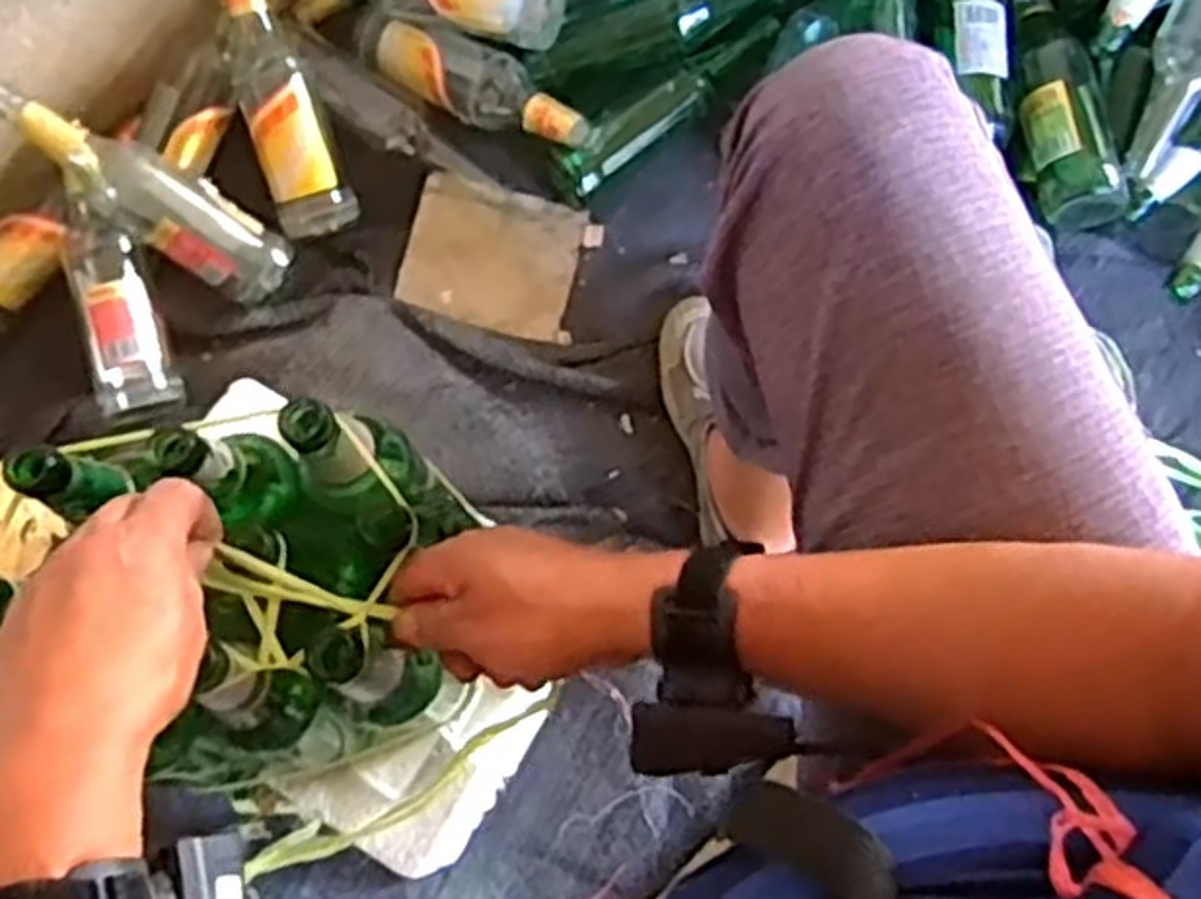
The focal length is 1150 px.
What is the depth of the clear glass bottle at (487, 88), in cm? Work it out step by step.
Endpoints: (356, 35), (591, 133)
Actual span: about 23.2 cm
Span in the image = sqrt((591 - 356)^2 + (133 - 35)^2) = 255 px
Depth = focal length * actual span / span in the image = 1150 * 23.2 / 255 = 104.6 cm
